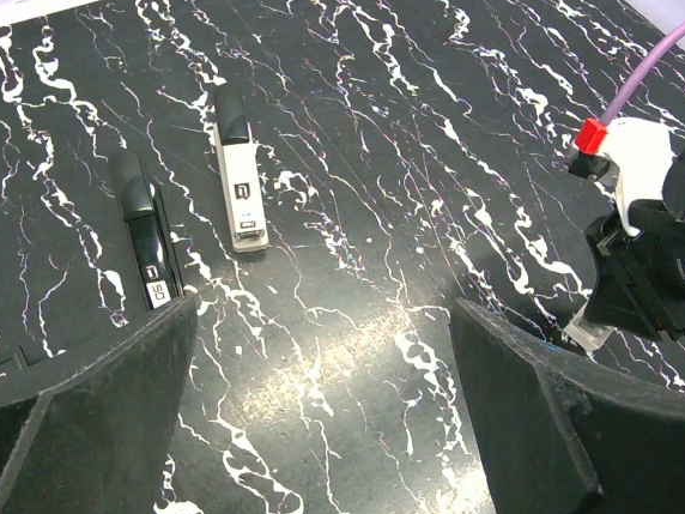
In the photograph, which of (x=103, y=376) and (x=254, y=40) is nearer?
(x=103, y=376)

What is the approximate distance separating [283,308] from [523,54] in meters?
0.447

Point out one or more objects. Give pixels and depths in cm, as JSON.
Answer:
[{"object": "slim black stapler", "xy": [145, 243], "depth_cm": 36.7}]

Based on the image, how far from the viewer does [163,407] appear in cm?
11.9

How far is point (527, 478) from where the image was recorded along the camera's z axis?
9.5 centimetres

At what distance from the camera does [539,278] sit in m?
0.452

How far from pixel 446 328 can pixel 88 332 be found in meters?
0.300

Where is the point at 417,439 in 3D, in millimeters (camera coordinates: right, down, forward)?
(59, 144, 373)

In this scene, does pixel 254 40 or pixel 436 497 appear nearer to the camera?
pixel 436 497

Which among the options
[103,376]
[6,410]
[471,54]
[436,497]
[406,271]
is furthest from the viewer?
[471,54]

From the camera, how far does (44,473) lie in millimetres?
69

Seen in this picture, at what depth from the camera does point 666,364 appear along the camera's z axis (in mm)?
432

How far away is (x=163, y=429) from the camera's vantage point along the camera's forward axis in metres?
0.119

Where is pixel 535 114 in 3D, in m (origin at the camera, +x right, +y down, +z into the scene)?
(0.224, -0.165, 0.545)

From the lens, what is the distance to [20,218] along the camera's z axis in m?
0.403

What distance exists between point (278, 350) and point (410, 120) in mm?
289

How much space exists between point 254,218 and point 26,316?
20.0 centimetres

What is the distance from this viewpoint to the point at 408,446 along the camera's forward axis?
37.0 centimetres
